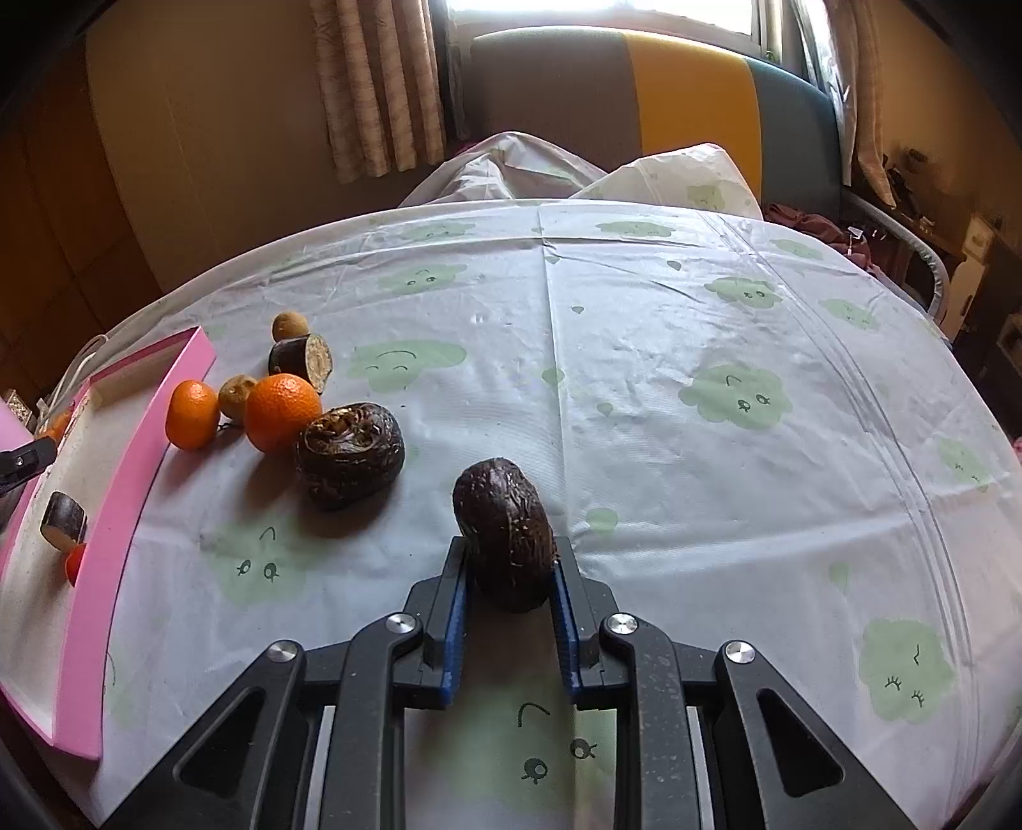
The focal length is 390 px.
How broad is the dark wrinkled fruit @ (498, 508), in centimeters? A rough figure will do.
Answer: roughly 2 centimeters
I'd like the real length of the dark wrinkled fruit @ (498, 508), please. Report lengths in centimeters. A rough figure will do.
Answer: roughly 4 centimeters
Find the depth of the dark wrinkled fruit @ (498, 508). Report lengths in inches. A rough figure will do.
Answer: roughly 4 inches
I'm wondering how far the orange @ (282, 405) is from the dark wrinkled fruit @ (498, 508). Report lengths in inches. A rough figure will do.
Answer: roughly 4 inches
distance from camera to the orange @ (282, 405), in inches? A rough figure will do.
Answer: roughly 6 inches
